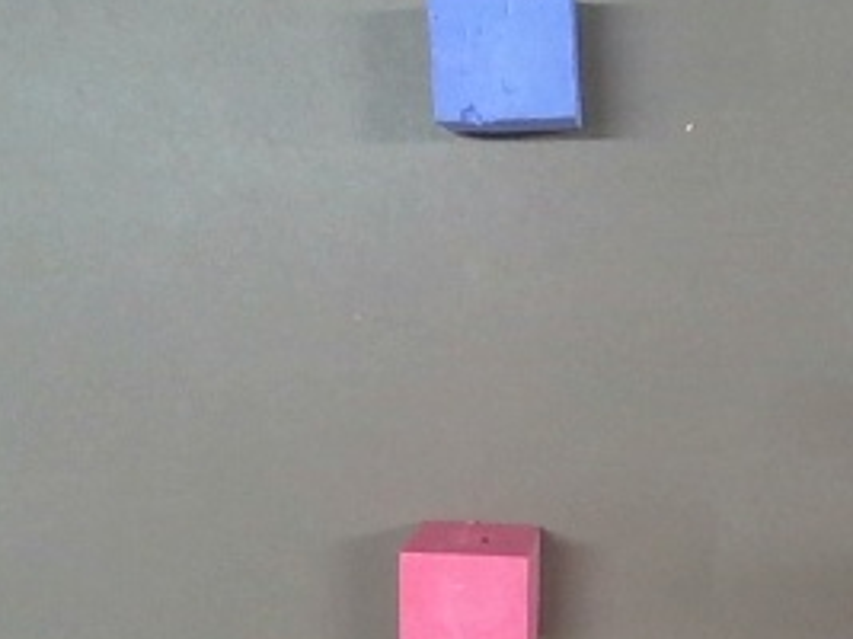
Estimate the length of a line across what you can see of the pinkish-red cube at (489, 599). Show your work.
Actual size: about 6.3 cm
Edges: (400, 599), (538, 599)
Size in the image = 538 - 400 = 138 px
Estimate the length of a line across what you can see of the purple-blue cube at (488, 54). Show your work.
Actual size: about 6.0 cm
Edges: (434, 58), (577, 50)
Size in the image = sqrt((577 - 434)^2 + (58 - 50)^2) = 143 px
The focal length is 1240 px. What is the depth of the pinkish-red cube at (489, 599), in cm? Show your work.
Depth = focal length * actual size / size in the image = 1240 * 6.3 / 138 = 56.6 cm
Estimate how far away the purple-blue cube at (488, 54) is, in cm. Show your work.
Depth = focal length * actual size / size in the image = 1240 * 6.0 / 143 = 52.0 cm
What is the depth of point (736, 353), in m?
0.60
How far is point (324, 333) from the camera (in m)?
0.60
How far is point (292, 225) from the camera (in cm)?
59.3
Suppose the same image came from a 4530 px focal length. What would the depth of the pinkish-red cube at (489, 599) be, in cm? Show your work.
Depth = focal length * actual size / size in the image = 4530 * 6.3 / 138 = 206.8 cm
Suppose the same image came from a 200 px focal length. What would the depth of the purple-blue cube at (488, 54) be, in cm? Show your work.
Depth = focal length * actual size / size in the image = 200 * 6.0 / 143 = 8.4 cm
